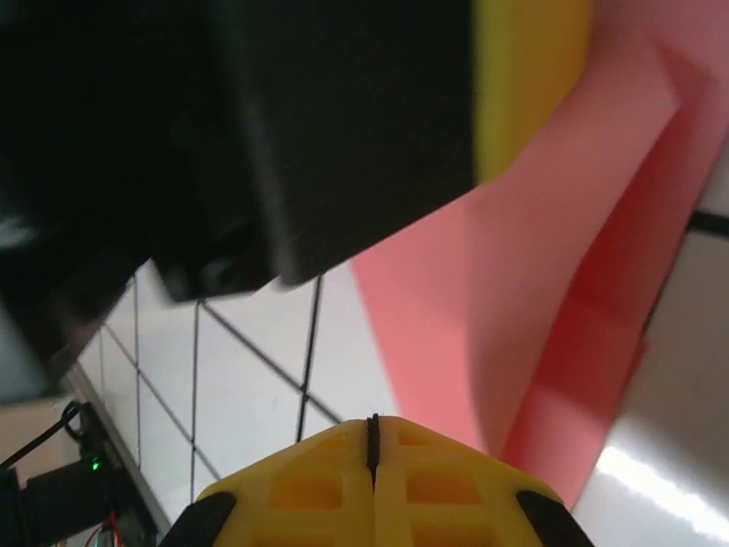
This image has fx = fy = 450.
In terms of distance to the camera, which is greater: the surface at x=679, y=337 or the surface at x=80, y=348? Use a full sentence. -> Measured from the camera, the farther of the surface at x=679, y=337 and the surface at x=80, y=348 is the surface at x=679, y=337.
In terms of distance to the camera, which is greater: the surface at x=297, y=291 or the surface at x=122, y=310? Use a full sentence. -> Measured from the camera, the farther of the surface at x=297, y=291 and the surface at x=122, y=310 is the surface at x=122, y=310.
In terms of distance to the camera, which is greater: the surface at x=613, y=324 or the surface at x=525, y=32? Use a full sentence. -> Measured from the camera, the farther of the surface at x=613, y=324 and the surface at x=525, y=32 is the surface at x=613, y=324.
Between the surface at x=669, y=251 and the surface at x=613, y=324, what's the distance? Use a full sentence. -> From the surface at x=669, y=251 to the surface at x=613, y=324 it is 1.8 cm.
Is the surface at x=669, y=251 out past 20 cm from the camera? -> No.
